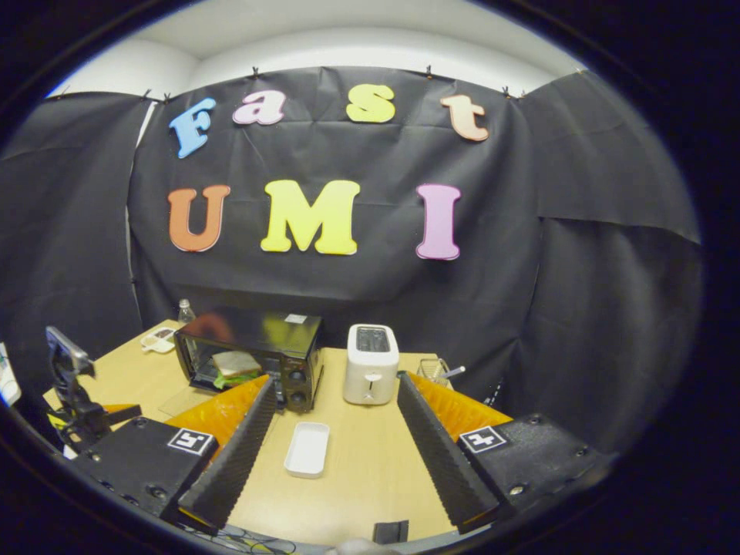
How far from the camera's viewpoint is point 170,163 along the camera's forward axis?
0.699 metres

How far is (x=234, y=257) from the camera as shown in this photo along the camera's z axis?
817 millimetres

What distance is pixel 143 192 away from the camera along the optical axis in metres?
0.707

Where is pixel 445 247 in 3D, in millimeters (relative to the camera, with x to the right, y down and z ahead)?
(267, -116, 824)

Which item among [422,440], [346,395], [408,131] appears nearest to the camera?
[422,440]

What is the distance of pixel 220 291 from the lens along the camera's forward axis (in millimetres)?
829

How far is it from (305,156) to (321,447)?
0.976 metres

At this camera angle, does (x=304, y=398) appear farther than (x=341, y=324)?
No

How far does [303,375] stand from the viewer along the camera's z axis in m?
0.441

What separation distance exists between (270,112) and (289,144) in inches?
8.44

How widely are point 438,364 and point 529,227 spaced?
2.288 ft

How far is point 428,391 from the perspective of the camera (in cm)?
12.1

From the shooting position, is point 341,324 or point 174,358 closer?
point 174,358

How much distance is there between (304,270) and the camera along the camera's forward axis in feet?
2.748

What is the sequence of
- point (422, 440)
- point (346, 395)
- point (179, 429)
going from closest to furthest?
point (179, 429), point (422, 440), point (346, 395)

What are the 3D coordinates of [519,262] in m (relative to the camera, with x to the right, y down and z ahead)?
(0.596, -0.069, 0.837)

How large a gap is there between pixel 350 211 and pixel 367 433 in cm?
74.4

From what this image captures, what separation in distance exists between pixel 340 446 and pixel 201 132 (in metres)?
1.325

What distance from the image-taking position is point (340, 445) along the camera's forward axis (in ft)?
1.268

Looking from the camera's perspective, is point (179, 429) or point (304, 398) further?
point (304, 398)

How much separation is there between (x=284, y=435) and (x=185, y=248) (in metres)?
0.876

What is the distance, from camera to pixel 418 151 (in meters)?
0.774

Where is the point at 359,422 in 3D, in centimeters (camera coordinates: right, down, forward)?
(-0.8, 37.1, 47.0)
